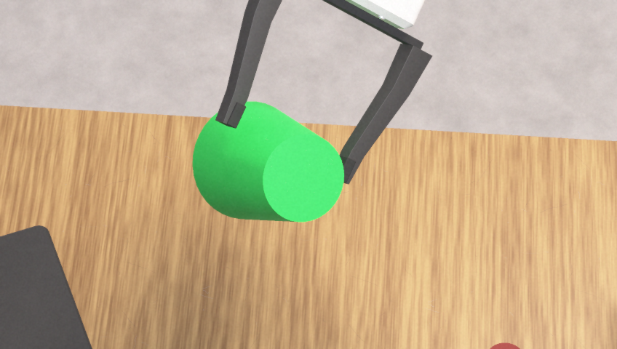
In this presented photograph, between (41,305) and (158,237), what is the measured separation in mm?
121

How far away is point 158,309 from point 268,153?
39.0 cm

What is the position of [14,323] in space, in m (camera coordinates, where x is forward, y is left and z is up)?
(1.727, 0.242, -0.123)

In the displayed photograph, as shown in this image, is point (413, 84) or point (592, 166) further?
point (592, 166)

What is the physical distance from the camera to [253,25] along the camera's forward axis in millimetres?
1419

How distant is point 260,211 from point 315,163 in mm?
51

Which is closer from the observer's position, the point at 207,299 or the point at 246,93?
the point at 246,93

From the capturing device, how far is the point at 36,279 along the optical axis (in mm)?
1752

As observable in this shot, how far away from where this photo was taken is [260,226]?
5.905 ft

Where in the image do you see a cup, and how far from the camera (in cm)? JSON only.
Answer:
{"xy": [266, 167], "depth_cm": 139.2}

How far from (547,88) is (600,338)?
137.0cm

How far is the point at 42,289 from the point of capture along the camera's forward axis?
1.747 metres

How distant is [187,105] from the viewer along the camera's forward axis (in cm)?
305.4

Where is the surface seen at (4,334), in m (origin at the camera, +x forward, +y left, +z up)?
(1.721, 0.250, -0.132)

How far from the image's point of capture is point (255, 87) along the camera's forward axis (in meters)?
3.074

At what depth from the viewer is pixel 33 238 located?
69.90 inches

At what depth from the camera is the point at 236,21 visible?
10.320 ft

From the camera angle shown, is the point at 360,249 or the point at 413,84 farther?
the point at 360,249
